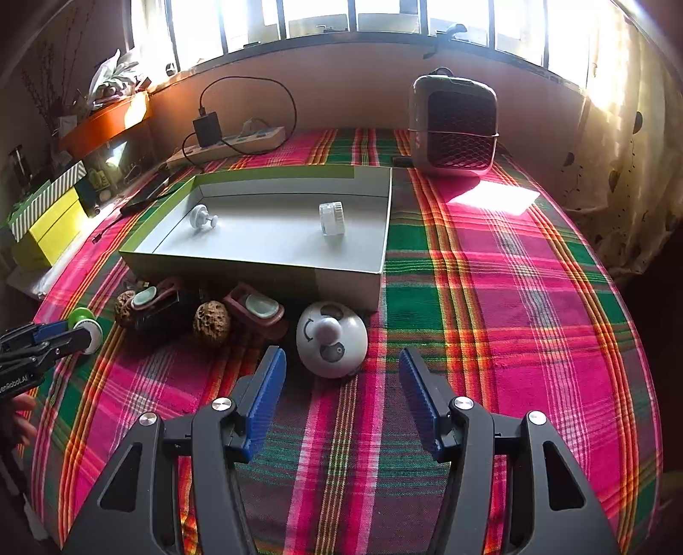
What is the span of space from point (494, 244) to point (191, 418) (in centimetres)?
24.9

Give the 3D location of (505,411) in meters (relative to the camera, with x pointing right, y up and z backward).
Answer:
(0.094, -0.071, -0.115)

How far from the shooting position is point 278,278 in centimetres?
16.3

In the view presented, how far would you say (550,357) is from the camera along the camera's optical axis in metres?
0.130

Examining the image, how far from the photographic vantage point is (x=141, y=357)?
0.498ft

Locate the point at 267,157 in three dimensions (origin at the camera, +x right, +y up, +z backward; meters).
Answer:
(-0.118, 0.209, -0.379)

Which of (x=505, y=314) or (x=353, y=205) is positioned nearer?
(x=505, y=314)

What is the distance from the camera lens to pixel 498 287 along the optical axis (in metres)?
0.174

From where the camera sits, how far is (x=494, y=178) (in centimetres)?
30.5

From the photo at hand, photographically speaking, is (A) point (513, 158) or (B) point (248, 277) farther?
(A) point (513, 158)

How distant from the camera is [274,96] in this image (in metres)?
0.436

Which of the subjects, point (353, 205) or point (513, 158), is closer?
point (353, 205)

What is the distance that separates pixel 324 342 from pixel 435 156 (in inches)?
10.23

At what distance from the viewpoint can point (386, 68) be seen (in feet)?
1.212

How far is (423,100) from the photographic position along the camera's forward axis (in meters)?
0.228

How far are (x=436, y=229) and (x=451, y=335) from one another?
10.9 cm

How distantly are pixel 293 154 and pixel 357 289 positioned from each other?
321 millimetres

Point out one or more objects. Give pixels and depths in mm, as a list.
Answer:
- open green-and-white box (256, 273): 164 mm
- small fan heater (455, 128): 243 mm
- white knob (201, 218): 239 mm
